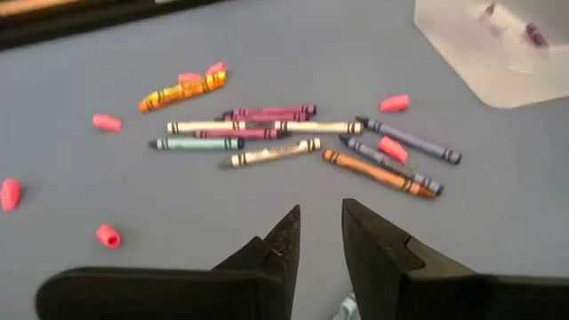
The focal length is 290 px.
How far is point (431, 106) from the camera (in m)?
0.27
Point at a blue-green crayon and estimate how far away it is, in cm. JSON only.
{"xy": [166, 143], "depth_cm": 26.7}
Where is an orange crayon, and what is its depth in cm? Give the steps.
Pixel: (382, 176)
Edge pixels: (323, 153), (435, 196)
Apparent size = sqrt((435 - 323)**2 + (196 - 153)**2) = 120 px
True size ~ 9.1 cm
Depth = focal length * true size / apparent size = 290 * 9.1 / 120 = 22.0 cm
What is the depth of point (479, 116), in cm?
25.5
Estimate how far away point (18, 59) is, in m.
0.39
